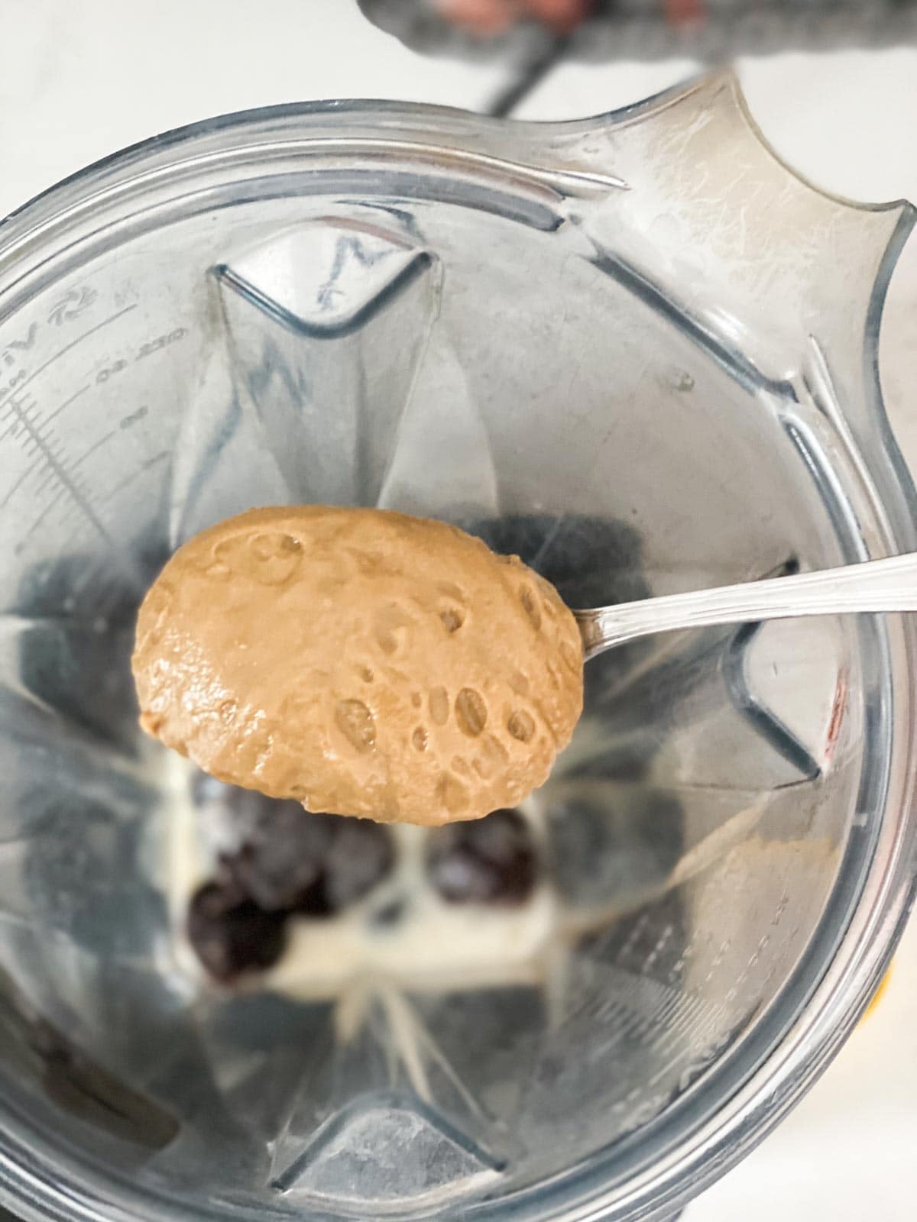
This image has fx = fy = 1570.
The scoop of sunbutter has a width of 1.7 inches.
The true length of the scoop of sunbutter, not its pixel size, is 2.4 inches.
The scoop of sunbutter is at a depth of 8.4 inches.
